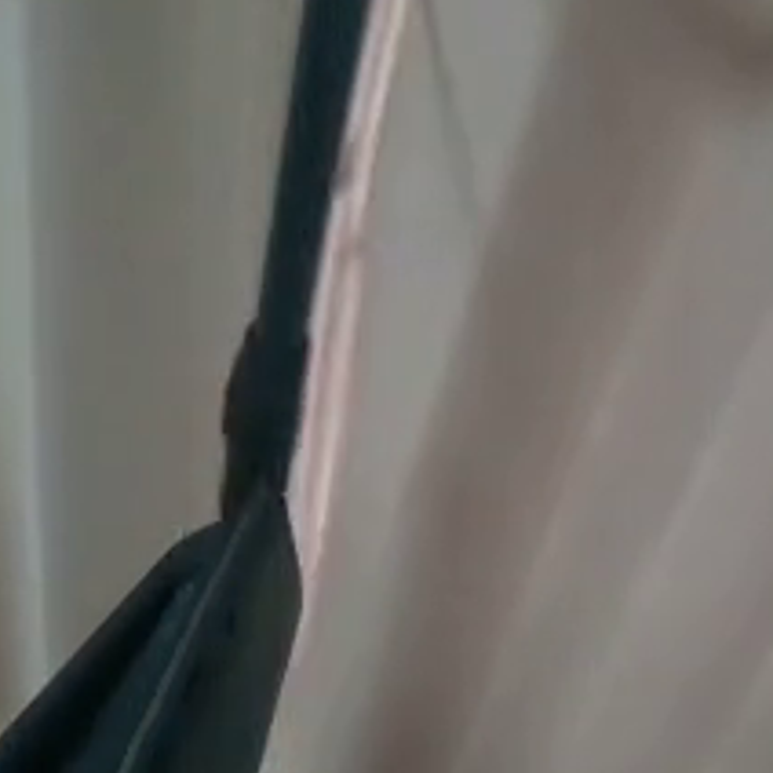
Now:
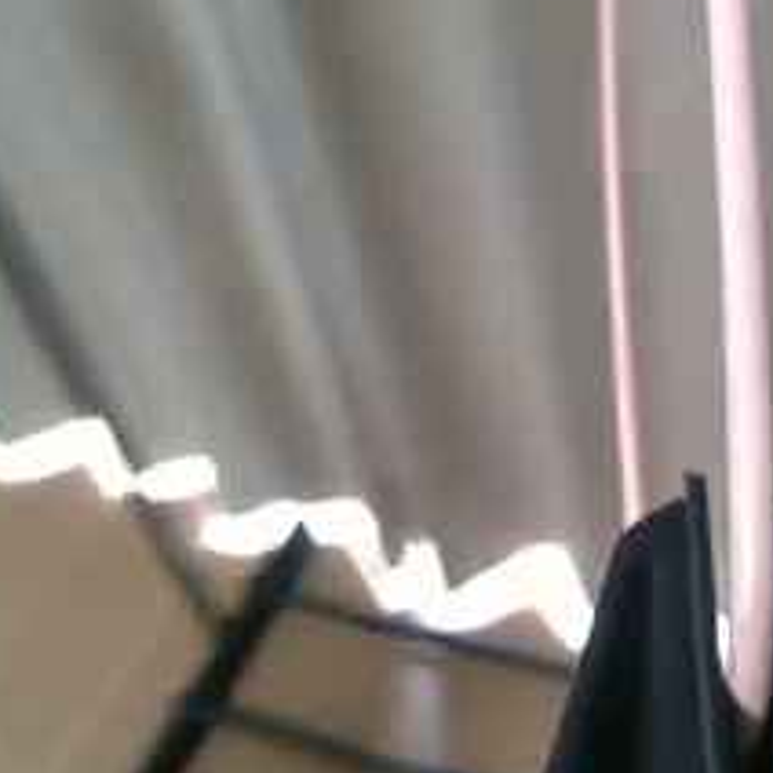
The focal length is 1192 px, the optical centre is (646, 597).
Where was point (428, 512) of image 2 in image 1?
out of view
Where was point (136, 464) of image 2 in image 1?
out of view
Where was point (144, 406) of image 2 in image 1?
out of view
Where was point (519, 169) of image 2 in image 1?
out of view
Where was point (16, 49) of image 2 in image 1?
out of view
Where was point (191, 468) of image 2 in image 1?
out of view
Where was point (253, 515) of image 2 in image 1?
out of view
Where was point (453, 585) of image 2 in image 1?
out of view
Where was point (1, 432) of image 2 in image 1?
out of view
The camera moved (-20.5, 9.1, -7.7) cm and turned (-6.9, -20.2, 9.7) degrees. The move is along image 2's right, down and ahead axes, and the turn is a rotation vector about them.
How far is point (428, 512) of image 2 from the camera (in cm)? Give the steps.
In image 1: out of view, so can't triangulate
Depth ~ 132.1 cm
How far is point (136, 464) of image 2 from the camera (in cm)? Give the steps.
In image 1: out of view, so can't triangulate
Depth ~ 137.5 cm
